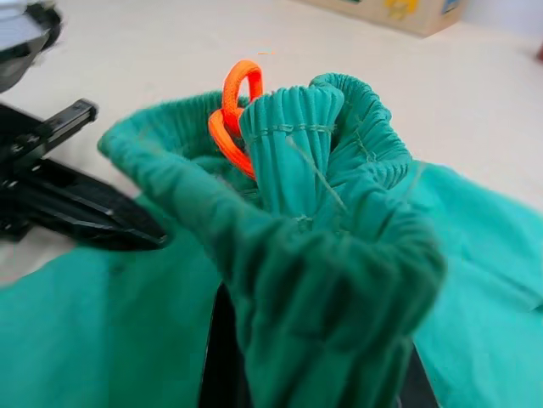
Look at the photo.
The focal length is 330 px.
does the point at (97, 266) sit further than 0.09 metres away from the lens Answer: Yes.
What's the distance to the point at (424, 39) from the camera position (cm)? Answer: 47.5 centimetres.
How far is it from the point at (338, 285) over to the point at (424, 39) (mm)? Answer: 524 millimetres.
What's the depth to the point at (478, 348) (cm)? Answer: 12.8 centimetres.
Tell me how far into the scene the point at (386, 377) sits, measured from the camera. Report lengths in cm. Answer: 6.0 centimetres.
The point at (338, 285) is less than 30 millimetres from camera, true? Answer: No.
